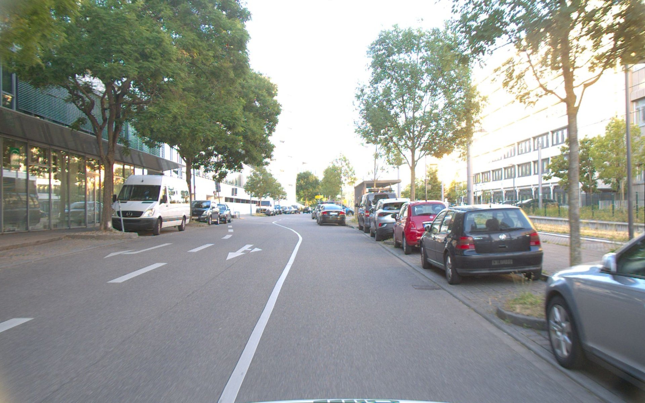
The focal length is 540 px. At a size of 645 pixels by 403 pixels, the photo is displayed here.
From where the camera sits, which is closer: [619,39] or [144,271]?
[619,39]

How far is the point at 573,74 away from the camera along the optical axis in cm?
730

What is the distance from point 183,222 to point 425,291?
19975mm

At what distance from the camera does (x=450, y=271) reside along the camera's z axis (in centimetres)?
1031

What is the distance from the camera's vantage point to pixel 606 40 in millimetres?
6500

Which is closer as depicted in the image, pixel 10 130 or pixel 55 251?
pixel 55 251

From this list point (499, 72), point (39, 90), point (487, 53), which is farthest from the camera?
point (39, 90)

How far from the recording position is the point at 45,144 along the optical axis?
23.1 m

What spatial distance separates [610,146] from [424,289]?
31.8 metres

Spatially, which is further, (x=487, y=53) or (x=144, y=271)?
(x=144, y=271)

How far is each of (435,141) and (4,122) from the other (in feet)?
48.1

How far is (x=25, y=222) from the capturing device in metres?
27.1

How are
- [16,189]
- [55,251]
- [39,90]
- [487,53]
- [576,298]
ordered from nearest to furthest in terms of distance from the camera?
[576,298]
[487,53]
[55,251]
[39,90]
[16,189]

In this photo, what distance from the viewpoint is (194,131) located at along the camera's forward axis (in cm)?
1948

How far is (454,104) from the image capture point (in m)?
18.2

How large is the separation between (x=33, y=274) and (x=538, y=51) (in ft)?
32.6

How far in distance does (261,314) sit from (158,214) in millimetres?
17015

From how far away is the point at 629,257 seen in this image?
4.33 m

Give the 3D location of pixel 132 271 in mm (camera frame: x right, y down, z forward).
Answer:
(-4061, 1458, 11267)

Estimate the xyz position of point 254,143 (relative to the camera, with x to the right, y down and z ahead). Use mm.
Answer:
(-4788, -3427, 35621)

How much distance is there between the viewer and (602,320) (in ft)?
14.5

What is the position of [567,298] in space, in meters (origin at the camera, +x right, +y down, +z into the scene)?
(2.25, 0.90, 5.10)

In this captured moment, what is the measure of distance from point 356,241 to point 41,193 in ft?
46.0
